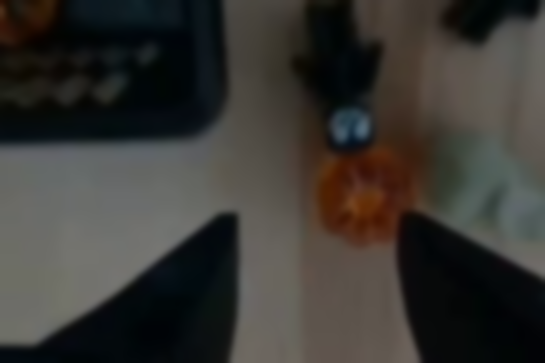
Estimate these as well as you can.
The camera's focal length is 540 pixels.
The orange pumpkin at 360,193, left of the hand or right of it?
right
